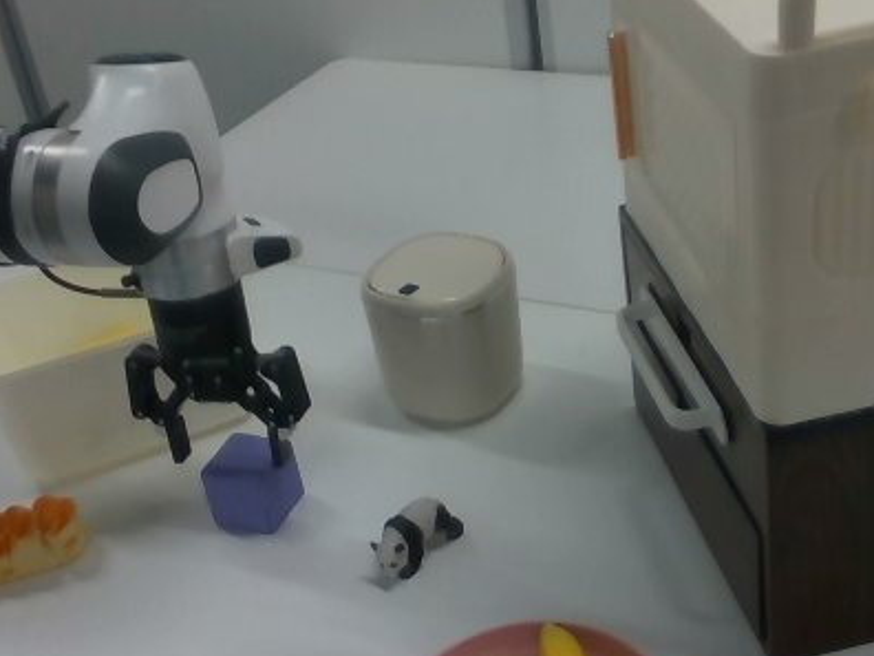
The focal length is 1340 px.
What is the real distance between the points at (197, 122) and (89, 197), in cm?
12.4
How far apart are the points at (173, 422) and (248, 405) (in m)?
0.084
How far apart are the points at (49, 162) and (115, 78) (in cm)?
8.5
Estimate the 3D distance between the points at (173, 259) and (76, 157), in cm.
12.9
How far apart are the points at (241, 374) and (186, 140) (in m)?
0.203
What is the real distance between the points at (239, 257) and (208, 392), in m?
0.127
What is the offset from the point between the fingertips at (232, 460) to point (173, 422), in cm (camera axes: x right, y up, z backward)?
-4.8, 3.2, 1.0
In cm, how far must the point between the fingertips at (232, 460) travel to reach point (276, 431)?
6.1
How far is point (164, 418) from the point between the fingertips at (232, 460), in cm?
6.8
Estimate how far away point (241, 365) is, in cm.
107.9
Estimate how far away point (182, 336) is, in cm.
104.7
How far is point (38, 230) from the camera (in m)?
0.914
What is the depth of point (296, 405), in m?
1.088
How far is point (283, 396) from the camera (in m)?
1.082
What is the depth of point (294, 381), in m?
1.089
